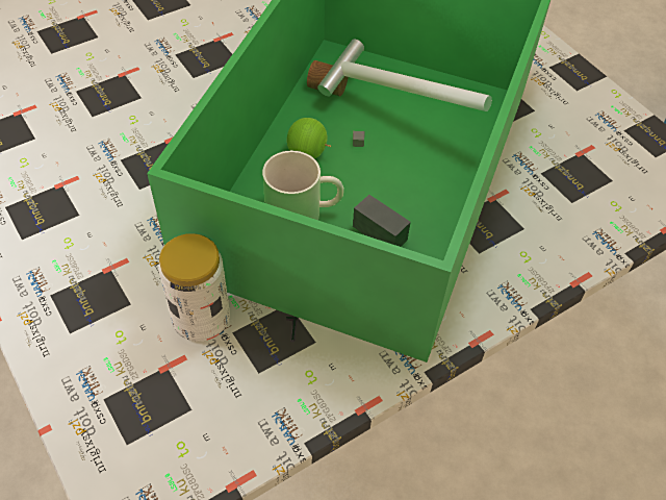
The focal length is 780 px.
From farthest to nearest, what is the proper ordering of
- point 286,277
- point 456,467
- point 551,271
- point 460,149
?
point 456,467, point 460,149, point 551,271, point 286,277

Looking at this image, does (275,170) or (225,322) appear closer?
(225,322)

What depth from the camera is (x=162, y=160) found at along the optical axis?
100.6 cm

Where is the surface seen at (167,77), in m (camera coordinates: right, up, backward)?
(-0.301, 0.313, -1.424)

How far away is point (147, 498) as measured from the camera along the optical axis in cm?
96.8

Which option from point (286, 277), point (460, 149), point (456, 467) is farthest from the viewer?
point (456, 467)

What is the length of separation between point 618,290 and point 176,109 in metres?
1.47

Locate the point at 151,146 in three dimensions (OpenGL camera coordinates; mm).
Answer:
(-306, 174, -1321)

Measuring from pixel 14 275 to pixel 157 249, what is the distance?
21.1cm

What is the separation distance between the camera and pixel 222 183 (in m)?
1.22

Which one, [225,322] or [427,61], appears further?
[427,61]

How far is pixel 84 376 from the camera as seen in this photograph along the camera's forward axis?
106.4cm

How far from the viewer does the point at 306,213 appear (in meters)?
1.18

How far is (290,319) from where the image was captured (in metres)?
1.12

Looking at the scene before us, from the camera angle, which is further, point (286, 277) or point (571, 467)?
point (571, 467)

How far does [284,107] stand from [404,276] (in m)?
0.54

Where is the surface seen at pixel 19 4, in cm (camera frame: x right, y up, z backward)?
(-61.5, 48.0, -153.6)

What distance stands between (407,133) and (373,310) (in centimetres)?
42.5

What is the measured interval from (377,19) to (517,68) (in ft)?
1.21

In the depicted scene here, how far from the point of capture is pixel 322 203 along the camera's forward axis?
121.8 cm

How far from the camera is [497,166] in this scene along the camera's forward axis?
1317 mm

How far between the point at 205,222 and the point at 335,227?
18.8 cm

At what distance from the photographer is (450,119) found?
1376mm
